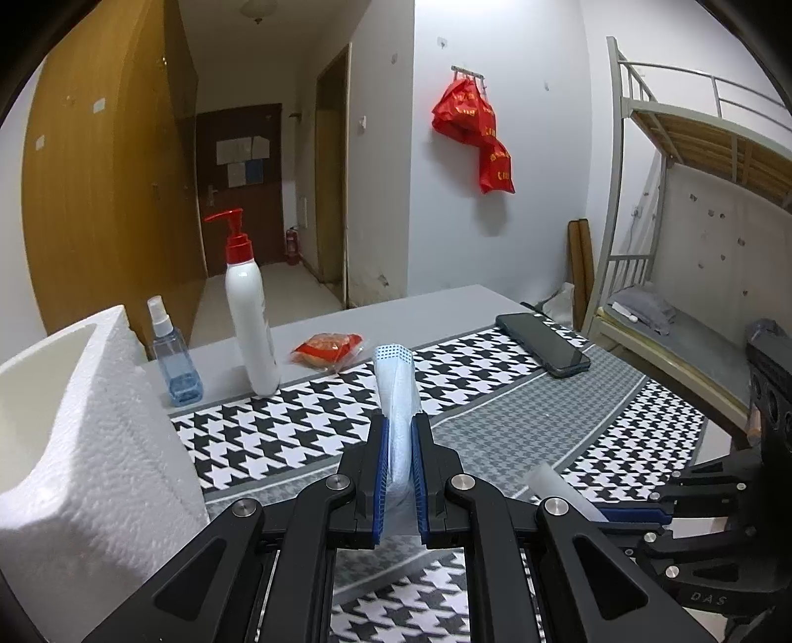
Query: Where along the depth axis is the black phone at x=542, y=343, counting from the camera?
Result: 406 mm
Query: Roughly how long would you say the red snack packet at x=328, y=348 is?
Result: 85 mm
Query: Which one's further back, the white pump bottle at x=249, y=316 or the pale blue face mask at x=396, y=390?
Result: The white pump bottle
